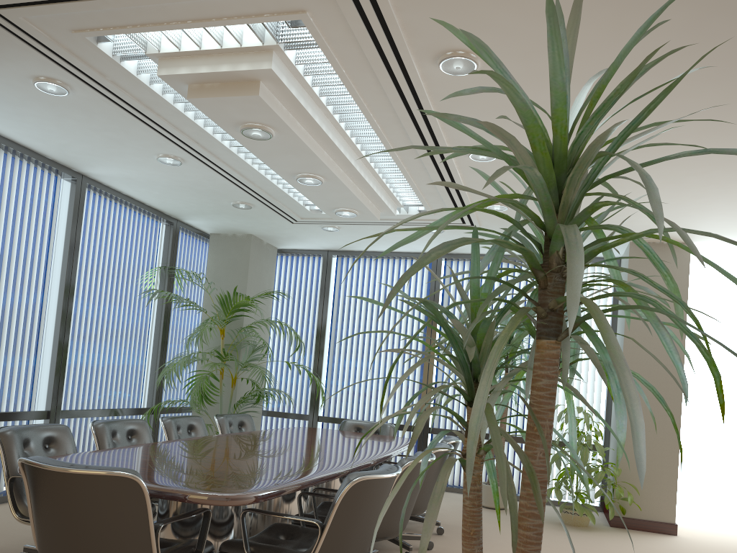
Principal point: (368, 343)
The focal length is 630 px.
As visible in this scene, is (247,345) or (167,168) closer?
(167,168)

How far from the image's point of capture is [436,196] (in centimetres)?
580

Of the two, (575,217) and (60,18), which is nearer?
(575,217)

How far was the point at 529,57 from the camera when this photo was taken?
3.28 meters

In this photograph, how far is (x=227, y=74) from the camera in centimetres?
354

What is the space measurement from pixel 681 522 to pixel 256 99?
258 inches

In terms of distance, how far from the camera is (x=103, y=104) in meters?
4.35

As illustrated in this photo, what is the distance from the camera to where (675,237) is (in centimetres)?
654

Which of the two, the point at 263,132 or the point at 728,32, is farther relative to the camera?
the point at 263,132

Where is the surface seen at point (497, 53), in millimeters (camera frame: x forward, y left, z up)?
(3269, -665, 1495)

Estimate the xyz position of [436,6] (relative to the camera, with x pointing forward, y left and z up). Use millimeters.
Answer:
(2911, -312, 1546)

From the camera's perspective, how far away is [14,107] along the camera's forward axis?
455 cm

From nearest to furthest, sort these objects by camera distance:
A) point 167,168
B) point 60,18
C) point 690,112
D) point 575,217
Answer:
point 575,217, point 60,18, point 690,112, point 167,168

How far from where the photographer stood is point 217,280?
8171 millimetres

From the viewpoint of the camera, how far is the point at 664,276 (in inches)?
48.4

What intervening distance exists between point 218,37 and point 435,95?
1276mm

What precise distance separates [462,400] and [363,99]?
16.2ft

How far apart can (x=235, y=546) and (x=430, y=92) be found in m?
2.79

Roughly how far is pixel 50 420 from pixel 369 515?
13.1ft

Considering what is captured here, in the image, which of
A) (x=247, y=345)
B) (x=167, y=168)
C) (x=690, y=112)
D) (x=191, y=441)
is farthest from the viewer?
(x=247, y=345)

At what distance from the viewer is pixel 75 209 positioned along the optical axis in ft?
19.7

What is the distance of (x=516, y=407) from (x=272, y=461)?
4622 mm

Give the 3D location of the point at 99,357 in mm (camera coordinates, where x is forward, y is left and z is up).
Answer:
(6693, 2835, -142)
